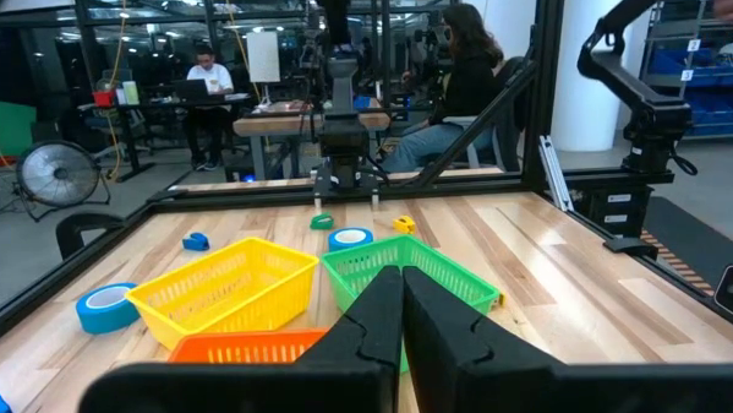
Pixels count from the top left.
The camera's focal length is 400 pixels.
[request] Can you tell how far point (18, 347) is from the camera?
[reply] The camera is 38 centimeters from point (18, 347).
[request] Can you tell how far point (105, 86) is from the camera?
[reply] The camera is 349 centimeters from point (105, 86).
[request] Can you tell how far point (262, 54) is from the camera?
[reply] The camera is 198 centimeters from point (262, 54).
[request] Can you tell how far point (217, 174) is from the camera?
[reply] The camera is 349 centimeters from point (217, 174).
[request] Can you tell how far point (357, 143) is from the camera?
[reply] The camera is 72 centimeters from point (357, 143).
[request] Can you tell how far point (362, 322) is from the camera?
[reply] The camera is 7 centimeters from point (362, 322).
